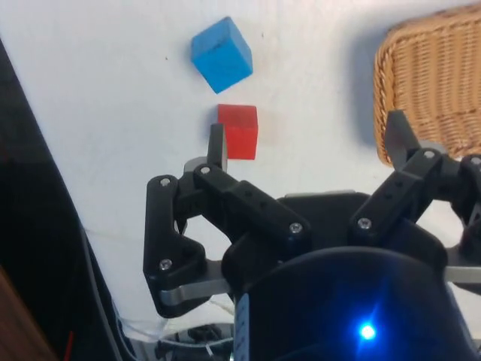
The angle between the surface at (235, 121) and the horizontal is 88 deg.
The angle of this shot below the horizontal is 48 deg.
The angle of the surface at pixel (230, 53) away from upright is 89 deg.
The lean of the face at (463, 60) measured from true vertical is 87 deg.
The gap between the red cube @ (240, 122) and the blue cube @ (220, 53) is 0.048m.
